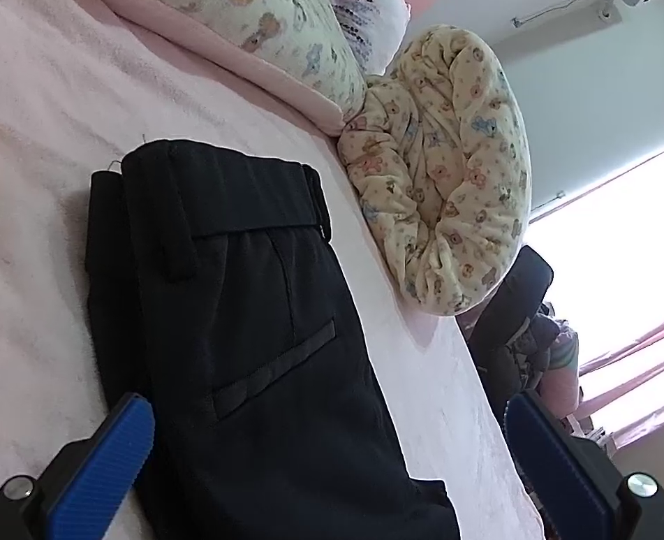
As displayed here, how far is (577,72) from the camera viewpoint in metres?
2.131

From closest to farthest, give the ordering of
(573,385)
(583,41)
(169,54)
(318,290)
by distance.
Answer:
(318,290)
(169,54)
(573,385)
(583,41)

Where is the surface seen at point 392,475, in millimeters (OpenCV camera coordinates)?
(44, 148, 284)

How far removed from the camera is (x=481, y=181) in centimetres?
68.4

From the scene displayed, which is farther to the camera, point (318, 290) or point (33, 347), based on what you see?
point (318, 290)

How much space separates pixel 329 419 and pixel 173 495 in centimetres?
12.3

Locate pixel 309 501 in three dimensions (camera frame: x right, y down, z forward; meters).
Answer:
(-0.011, 0.110, 0.183)

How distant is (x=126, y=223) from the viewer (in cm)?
15.7

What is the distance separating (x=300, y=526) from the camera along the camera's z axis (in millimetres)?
163

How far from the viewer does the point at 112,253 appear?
0.507 feet

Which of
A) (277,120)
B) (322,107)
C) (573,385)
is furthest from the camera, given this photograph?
(573,385)

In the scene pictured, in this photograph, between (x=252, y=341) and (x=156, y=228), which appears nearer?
(x=156, y=228)

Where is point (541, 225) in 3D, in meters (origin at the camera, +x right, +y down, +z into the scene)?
(1.230, -0.266, 2.306)

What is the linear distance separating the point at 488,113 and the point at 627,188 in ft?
6.904

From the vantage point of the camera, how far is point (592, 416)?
2.326 m

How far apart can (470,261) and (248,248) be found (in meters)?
0.576

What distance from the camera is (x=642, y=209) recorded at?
6.867 feet

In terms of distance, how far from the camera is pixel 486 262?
0.695m

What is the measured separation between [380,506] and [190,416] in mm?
163

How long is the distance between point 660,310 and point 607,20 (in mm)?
1885

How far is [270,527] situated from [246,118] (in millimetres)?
363

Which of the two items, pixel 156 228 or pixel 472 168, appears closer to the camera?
pixel 156 228

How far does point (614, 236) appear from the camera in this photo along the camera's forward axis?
2.166 metres
